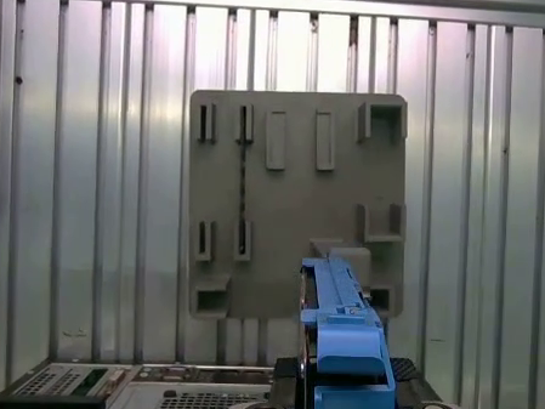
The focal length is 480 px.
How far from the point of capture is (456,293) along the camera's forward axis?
0.476 meters

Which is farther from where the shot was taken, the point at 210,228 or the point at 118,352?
the point at 118,352

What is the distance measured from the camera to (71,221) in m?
0.475

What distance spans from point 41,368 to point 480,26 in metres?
0.532

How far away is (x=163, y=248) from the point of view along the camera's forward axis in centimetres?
47.5

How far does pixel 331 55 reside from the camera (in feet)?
1.541

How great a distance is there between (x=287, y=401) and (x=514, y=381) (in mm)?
452

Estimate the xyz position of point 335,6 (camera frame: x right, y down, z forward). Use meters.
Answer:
(0.062, -0.196, 0.468)

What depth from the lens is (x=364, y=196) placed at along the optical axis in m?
0.463

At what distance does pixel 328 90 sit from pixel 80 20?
24.7cm

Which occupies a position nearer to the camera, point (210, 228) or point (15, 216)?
point (210, 228)

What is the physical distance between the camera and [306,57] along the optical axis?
1.542 ft

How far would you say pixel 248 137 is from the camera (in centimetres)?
44.0

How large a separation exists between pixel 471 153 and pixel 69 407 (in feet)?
1.346

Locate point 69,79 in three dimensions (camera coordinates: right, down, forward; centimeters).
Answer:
(-19.3, -12.0, 47.1)

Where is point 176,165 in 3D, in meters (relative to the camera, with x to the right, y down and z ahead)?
(-0.092, -0.038, 0.473)

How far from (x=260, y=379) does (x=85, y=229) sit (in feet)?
0.714

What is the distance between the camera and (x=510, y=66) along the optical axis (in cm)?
47.2

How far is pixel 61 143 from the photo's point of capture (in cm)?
47.7

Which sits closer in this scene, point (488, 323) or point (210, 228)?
point (210, 228)

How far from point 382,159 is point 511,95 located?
152 millimetres
